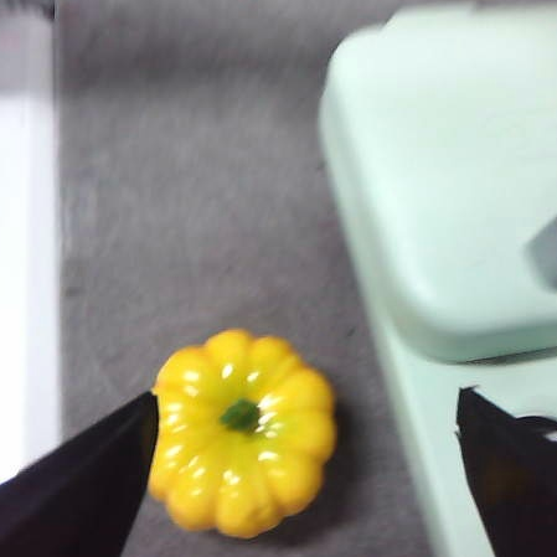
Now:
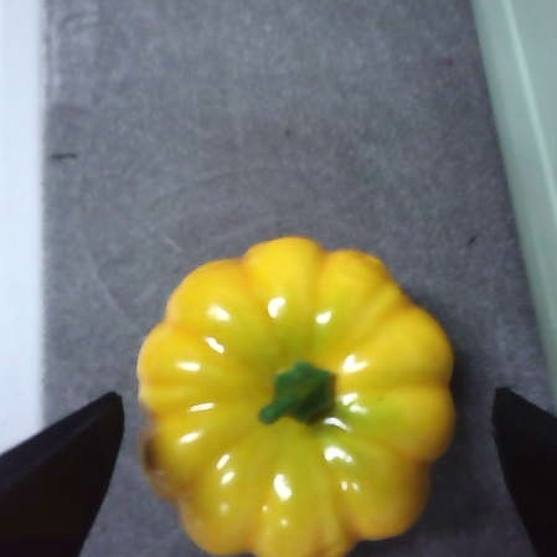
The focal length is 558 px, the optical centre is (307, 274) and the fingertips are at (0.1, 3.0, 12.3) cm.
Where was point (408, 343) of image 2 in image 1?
[304, 386]
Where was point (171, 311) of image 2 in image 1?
[162, 377]
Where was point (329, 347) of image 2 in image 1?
[259, 390]
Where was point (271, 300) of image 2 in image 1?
[222, 367]
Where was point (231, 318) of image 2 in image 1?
[199, 377]
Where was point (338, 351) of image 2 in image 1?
[265, 392]
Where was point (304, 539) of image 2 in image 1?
[247, 502]
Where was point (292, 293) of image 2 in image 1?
[234, 361]
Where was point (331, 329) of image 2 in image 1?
[260, 379]
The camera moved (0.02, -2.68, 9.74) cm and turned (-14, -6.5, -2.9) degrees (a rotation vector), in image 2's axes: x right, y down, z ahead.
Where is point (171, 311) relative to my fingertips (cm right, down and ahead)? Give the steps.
Match in image 1: (162, 377)
Lens distortion: small
With the camera's turn undone = (162, 377) rotated by (14, 6.5, 2.9) degrees = (228, 233)
Parallax in y = 233 − 311 = -78 px
Pixels from centre = 233 − 274 = -41 px
Depth = (focal length × move down − pixels from centre × move ahead) / parallax = (558 × (-2.68) − (-41) × 9.74) / (-78) = (-1495.44 − (-399.34)) / (-78) = -1096.1 / (-78) = 14.1 cm
Right of the camera = (x − centre x) × depth / focal length = (171 − 307) × 14.1 / 558 = -3.4 cm
Down from the camera = (y − centre y) × depth / focal length = (311 − 274) × 14.1 / 558 = 0.9 cm
Offset = (right, down, depth) − fingertips = (-3.4, 0.9, 14.1) − (0.1, 3.0, 12.3) = (-3.5, -2.1, 1.8) cm
If I closed now, would that point be between the fingertips? no
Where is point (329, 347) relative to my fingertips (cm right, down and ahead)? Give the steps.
Match in image 1: (259, 390)
Lens distortion: small
With the camera's turn undone = (259, 390) rotated by (14, 6.5, 2.9) degrees = (321, 251)
Parallax in y = 251 − 347 = -96 px
Pixels from centre = 251 − 274 = -23 px
Depth = (focal length × move down − pixels from centre × move ahead) / parallax = (558 × (-2.68) − (-23) × 9.74) / (-96) = (-1495.44 − (-224.02)) / (-96) = -1271.42 / (-96) = 13.2 cm
Right of the camera = (x − centre x) × depth / focal length = (329 − 307) × 13.2 / 558 = 0.5 cm
Down from the camera = (y − centre y) × depth / focal length = (347 − 274) × 13.2 / 558 = 1.7 cm
Offset = (right, down, depth) − fingertips = (0.5, 1.7, 13.2) − (0.1, 3.0, 12.3) = (0.4, -1.3, 0.9) cm
If I closed now, would that point be between the fingertips? maybe
